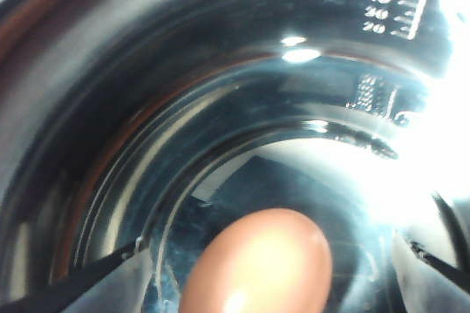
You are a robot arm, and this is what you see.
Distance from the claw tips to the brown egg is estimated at 26 mm.
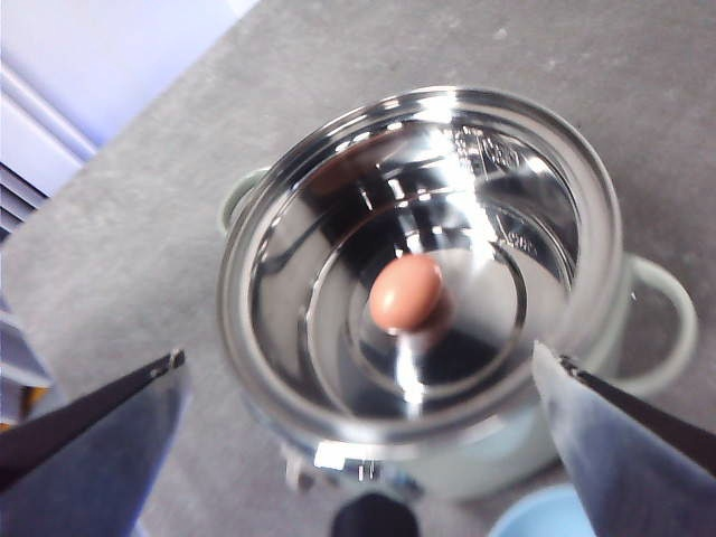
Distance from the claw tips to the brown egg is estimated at 193 mm.
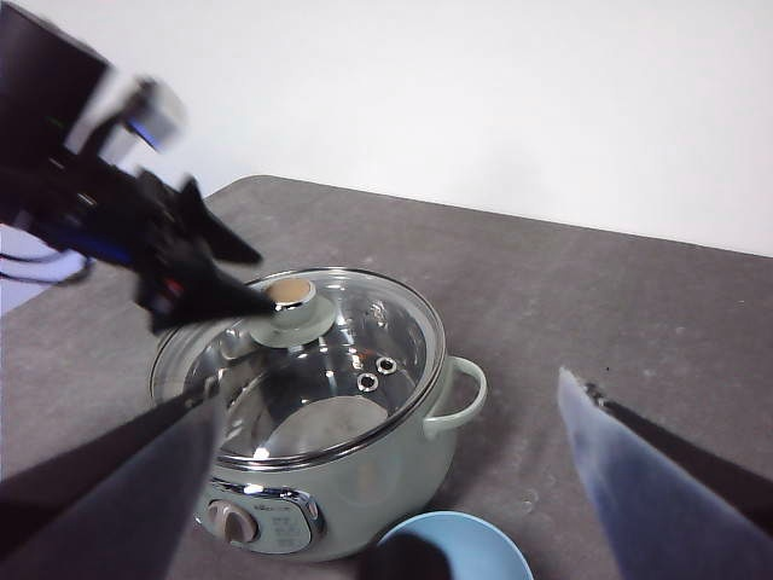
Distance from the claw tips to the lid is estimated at 424 mm.
